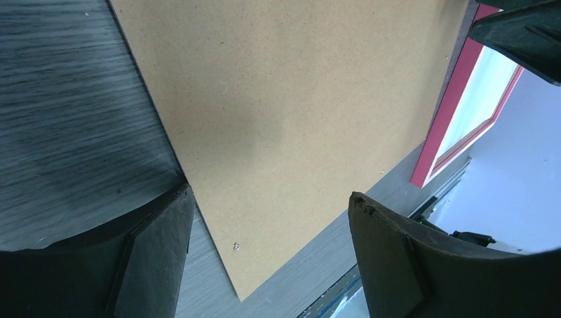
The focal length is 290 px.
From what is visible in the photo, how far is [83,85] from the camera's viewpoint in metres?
0.099

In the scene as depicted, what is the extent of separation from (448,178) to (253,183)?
24.68 inches

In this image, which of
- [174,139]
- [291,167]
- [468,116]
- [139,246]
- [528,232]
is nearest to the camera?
[139,246]

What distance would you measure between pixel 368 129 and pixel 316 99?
0.091 metres

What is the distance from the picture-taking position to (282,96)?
0.166 meters

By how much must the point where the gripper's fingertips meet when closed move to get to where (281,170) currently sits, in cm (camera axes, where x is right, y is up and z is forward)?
(0.4, 1.1, 5.1)

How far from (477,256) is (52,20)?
0.431 ft

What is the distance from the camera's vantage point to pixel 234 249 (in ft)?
0.682

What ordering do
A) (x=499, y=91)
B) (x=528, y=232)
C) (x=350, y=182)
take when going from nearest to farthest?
1. (x=350, y=182)
2. (x=499, y=91)
3. (x=528, y=232)

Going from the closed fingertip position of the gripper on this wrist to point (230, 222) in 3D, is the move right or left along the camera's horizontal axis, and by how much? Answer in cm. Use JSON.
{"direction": "left", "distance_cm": 3.0}

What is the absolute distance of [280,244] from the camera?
9.93 inches

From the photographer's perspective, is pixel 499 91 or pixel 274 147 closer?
pixel 274 147

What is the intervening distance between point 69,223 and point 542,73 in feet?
1.063

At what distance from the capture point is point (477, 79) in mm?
410

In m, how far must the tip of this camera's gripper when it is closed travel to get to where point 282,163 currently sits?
0.050

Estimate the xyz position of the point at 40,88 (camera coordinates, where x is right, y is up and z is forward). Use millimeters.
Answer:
(-78, 23, 92)

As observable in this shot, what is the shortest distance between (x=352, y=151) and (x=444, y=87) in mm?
184

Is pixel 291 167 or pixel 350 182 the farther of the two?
pixel 350 182

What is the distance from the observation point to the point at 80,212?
0.393ft

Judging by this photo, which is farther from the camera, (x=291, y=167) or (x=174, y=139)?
(x=291, y=167)

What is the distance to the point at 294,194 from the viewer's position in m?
0.227

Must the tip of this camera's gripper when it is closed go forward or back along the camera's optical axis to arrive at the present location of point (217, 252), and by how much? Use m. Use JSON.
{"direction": "forward", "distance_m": 0.047}

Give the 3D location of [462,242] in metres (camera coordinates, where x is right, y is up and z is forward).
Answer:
(0.052, -0.024, 0.081)

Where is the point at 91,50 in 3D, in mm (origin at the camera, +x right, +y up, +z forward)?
(-64, 37, 96)

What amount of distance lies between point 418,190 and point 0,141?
548 mm

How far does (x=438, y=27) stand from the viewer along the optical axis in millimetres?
259

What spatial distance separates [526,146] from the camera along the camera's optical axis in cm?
65.4
